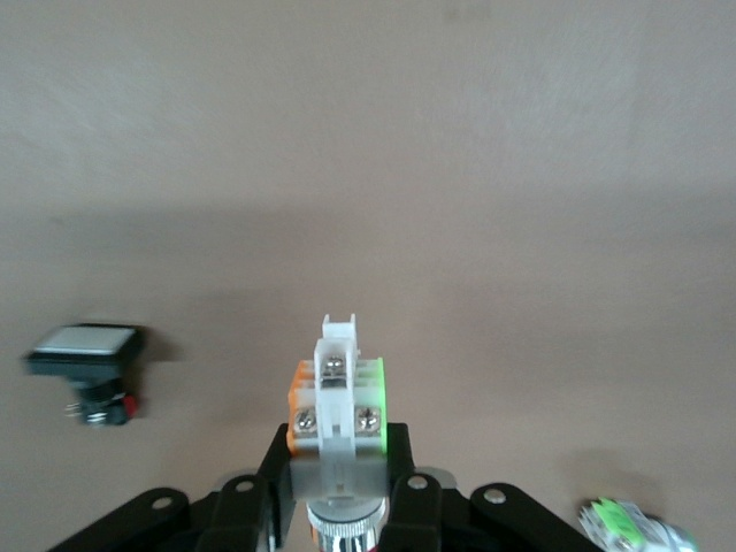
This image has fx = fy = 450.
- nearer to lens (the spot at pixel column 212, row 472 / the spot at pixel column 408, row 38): The spot at pixel column 408, row 38.
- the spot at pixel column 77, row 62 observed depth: 0.226 m.
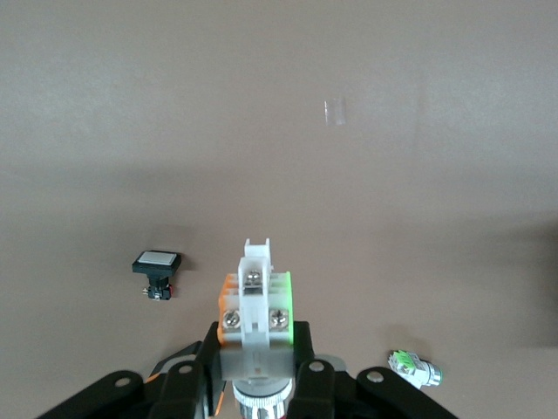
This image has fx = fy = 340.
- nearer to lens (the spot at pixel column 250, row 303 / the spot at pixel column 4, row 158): The spot at pixel column 250, row 303.
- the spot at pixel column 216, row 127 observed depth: 0.392 m.
